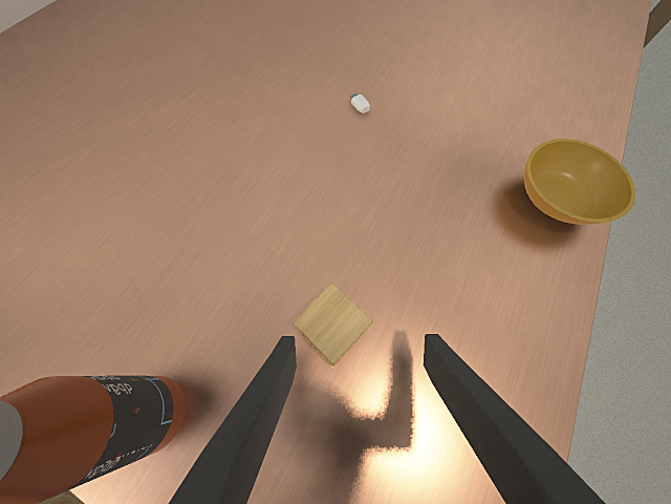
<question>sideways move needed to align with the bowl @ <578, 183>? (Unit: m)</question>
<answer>My estimate is 0.199m right.</answer>
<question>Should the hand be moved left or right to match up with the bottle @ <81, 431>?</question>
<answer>Left, I think.</answer>
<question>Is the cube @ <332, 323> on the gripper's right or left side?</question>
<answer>From what I can see, left.</answer>
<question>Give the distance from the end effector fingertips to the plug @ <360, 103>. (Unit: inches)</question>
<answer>Roughly 9.5in.</answer>
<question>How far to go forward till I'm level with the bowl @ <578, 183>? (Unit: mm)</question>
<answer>Close to 112mm.</answer>
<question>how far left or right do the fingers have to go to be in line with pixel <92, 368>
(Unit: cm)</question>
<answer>It's 18.2cm left.</answer>
